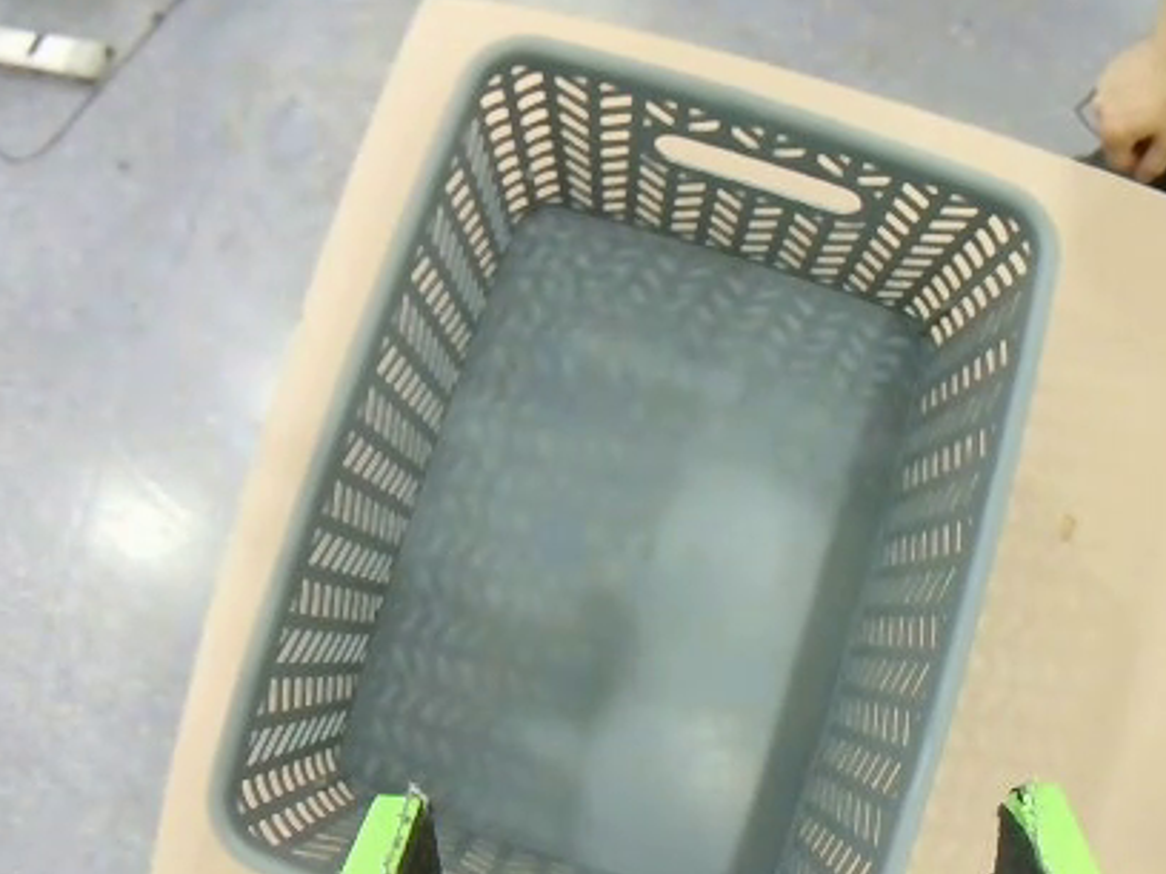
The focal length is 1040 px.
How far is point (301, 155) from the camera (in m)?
1.365
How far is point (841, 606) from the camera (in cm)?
45.3
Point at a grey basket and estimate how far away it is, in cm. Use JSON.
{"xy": [635, 552], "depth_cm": 45.1}
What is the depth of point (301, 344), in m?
0.457
